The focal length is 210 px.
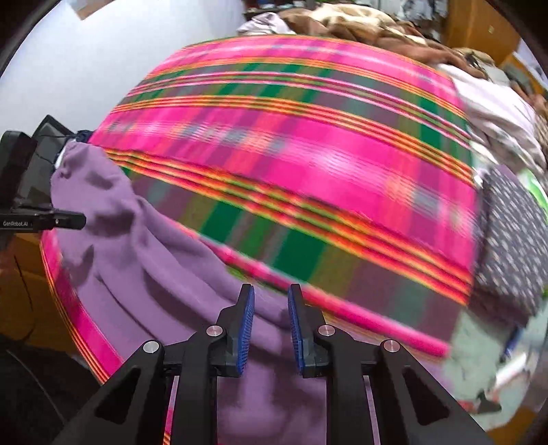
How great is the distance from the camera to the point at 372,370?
6.1 cm

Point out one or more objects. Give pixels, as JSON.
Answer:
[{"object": "dark dotted cloth", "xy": [510, 239]}]
